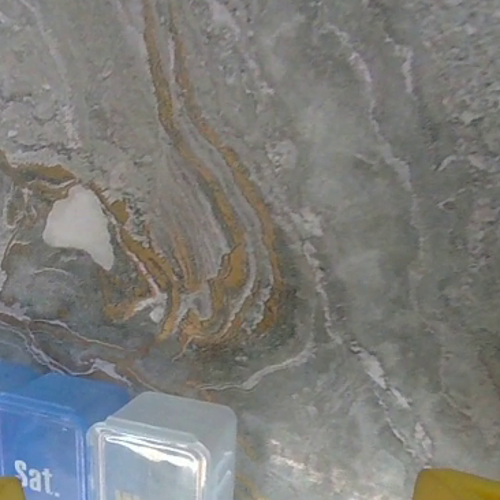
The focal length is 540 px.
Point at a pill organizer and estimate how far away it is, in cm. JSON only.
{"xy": [164, 452], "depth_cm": 10.9}
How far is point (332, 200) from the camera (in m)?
0.109
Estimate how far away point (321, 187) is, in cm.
10.9
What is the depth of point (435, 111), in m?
0.099
